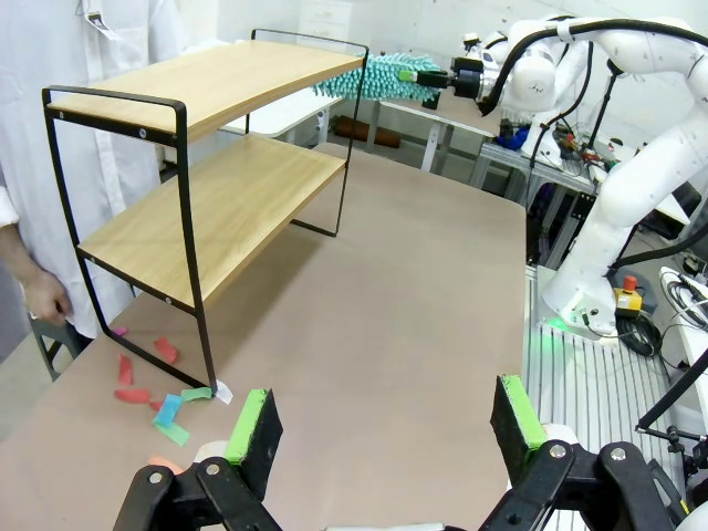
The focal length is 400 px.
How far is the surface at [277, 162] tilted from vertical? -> Approx. 90 degrees
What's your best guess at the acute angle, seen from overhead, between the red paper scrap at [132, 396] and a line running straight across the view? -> Approx. 11 degrees
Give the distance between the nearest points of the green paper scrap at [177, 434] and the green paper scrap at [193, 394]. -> Approx. 3.8 cm
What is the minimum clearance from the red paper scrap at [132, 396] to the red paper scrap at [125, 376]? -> Approx. 1.3 cm
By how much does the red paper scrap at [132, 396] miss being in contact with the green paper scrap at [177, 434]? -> Approx. 3.7 cm
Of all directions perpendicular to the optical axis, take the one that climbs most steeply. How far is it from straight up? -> Approx. 39 degrees
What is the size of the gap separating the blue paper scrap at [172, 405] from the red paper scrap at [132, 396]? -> Approx. 2.1 cm
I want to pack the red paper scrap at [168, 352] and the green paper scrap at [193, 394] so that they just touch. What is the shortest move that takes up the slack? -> Approx. 5.3 cm
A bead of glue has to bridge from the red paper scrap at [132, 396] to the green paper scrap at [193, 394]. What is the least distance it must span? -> Approx. 4.2 cm
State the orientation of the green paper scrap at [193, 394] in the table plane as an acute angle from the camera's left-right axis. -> Approx. 21 degrees
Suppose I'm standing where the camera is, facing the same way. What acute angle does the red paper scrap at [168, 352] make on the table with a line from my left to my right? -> Approx. 36 degrees
